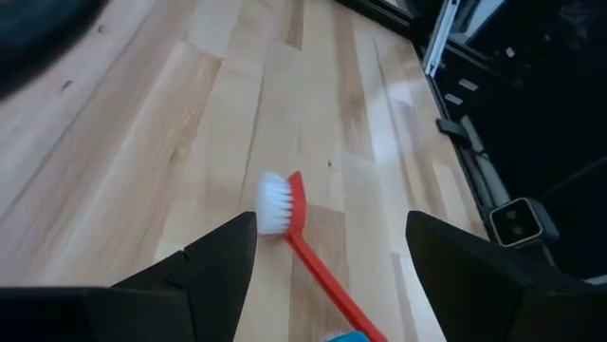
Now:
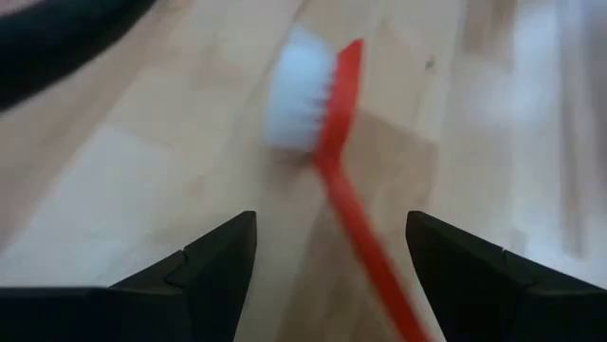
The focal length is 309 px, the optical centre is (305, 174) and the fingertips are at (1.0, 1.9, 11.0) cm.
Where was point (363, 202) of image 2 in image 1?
[313, 254]
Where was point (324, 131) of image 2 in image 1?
[292, 223]
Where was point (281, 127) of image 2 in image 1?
[265, 224]
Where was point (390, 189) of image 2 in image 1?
[325, 243]
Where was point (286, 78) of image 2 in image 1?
[265, 199]
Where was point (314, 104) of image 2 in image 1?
[283, 210]
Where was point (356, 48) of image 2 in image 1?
[298, 177]
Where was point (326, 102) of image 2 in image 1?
[289, 208]
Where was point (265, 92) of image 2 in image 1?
[245, 198]
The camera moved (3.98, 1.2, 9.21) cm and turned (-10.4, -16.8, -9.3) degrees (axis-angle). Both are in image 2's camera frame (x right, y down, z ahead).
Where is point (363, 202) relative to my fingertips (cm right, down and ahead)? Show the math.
Match in image 1: (313, 254)
Lens distortion: small
Corrected for the turn = (313, 254) rotated by (10.4, 16.8, 9.3) degrees = (396, 206)
Disparity in x = 396 − 363 = 33 px
Pixels from centre = 396 − 305 = 91 px
Depth = (focal length × move right − pixels from centre × move ahead) ÷ disparity = (309 × 3.98 − 91 × 9.21) ÷ 33 = (1229.82 − 838.11) ÷ 33 = 391.71 ÷ 33 = 11.9 cm
Right of the camera = (x − centre x) × depth ÷ focal length = (363 − 305) × 11.9 ÷ 309 = 2.2 cm
Down from the camera = (y − centre y) × depth ÷ focal length = (202 − 174) × 11.9 ÷ 309 = 1.1 cm
From the fingertips = (right, down, depth) − fingertips = (2.2, 1.1, 11.9) − (1.0, 1.9, 11.0) = (1.2, -0.8, 0.9) cm
Between the fingers? maybe
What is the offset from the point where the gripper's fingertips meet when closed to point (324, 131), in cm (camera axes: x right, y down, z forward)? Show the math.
Match in image 1: (292, 223)
Lens distortion: small
Corrected for the turn = (292, 223) rotated by (10.4, 16.8, 9.3) degrees = (380, 172)
Disparity in x = 380 − 324 = 56 px
Pixels from centre = 380 − 305 = 75 px
Depth = (focal length × move right − pixels from centre × move ahead) ÷ disparity = (309 × 3.98 − 75 × 9.21) ÷ 56 = (1229.82 − 690.75) ÷ 56 = 539.07 ÷ 56 = 9.6 cm
Right of the camera = (x − centre x) × depth ÷ focal length = (324 − 305) × 9.6 ÷ 309 = 0.6 cm
Down from the camera = (y − centre y) × depth ÷ focal length = (131 − 174) × 9.6 ÷ 309 = -1.3 cm
From the fingertips = (right, down, depth) − fingertips = (0.6, -1.3, 9.6) − (1.0, 1.9, 11.0) = (-0.4, -3.2, -1.4) cm
Between the fingers? no
